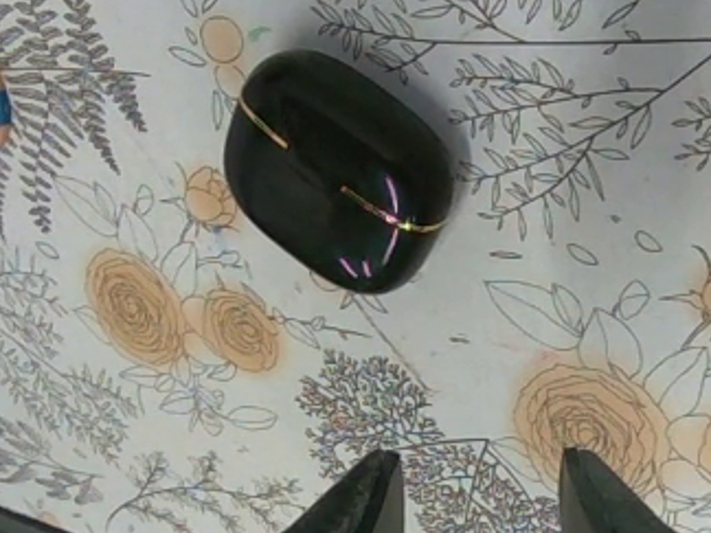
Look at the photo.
If I'm looking through this camera, how far away is the spot at pixel [99, 415]? [meters] Return JSON.
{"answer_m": 0.338}
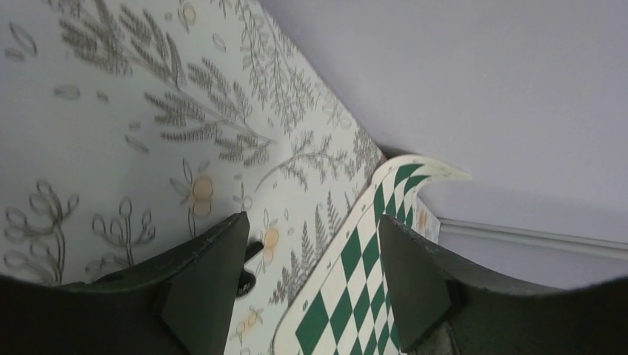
If I'm looking through this camera, how far away is the spot at pixel [506, 33]? [meters] Return JSON.
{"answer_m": 0.148}
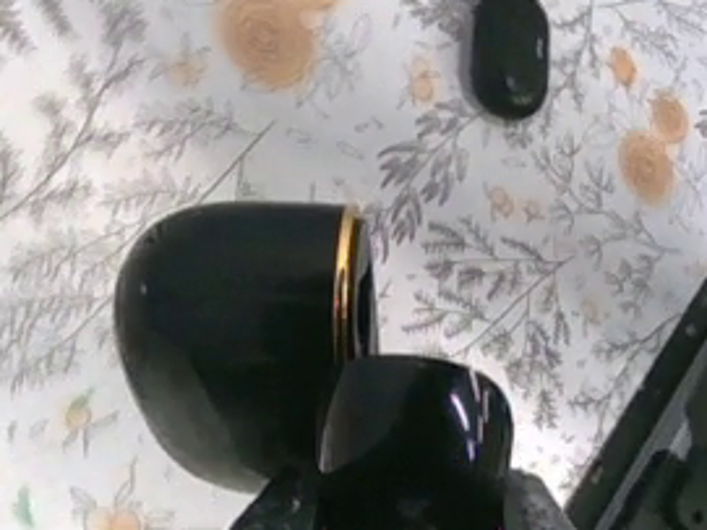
If I'm looking through this camera, how far away is the spot at pixel [225, 178]? [meters] Return JSON.
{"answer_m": 0.443}
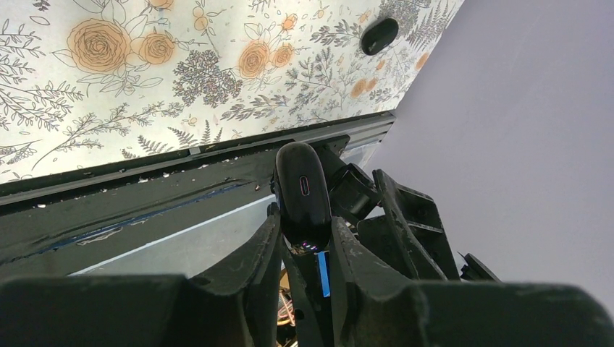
If I'm looking through this camera, how far away is the spot at pixel [529, 270]? [meters] Return JSON.
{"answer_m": 0.685}
